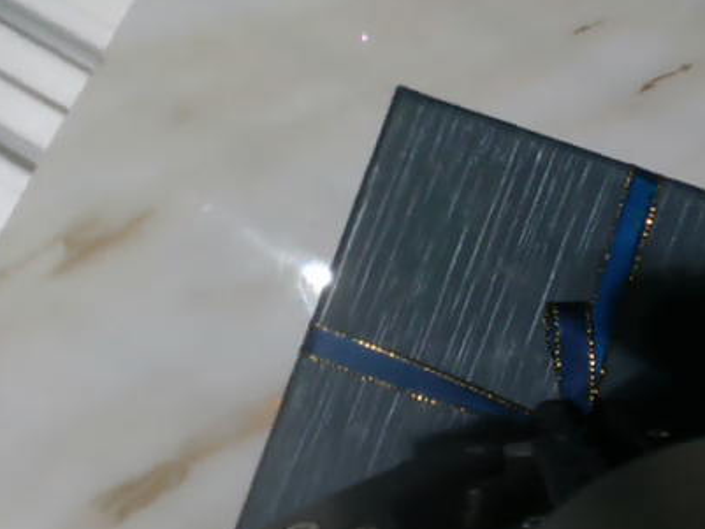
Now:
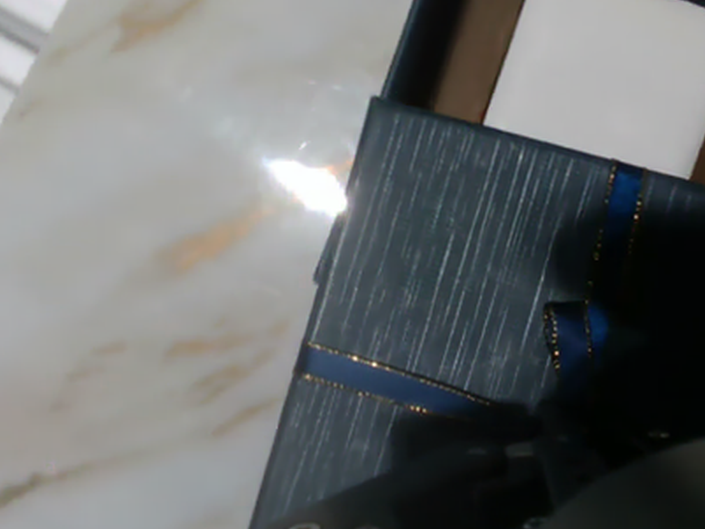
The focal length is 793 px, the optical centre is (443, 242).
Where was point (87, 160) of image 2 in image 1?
[20, 394]
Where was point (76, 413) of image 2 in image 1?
out of view
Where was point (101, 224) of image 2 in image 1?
[32, 464]
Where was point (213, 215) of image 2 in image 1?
[153, 454]
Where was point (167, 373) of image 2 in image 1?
out of view
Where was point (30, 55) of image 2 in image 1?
out of view
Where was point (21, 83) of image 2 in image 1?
out of view
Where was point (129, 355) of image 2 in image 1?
out of view
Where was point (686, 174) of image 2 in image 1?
hidden
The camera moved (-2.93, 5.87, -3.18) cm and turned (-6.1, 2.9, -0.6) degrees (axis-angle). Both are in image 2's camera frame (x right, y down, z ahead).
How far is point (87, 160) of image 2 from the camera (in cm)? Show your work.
Match in image 1: (20, 394)
Lens distortion: small
With the camera's turn undone = (20, 394) rotated by (6.1, -2.9, 0.6) degrees = (-28, 306)
Parallax in y = 306 − 160 = 146 px
Pixels from centre = 306 − 242 = 64 px
Depth = (focal length × move down − pixels from centre × move ahead) / parallax = (793 × 5.87 − 64 × (-3.18)) / 146 = (4654.91 − (-203.52)) / 146 = 4858.43 / 146 = 33.3 cm
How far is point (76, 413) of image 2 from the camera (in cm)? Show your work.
Match in image 1: out of view, so can't triangulate
Depth ≈ 33.9 cm
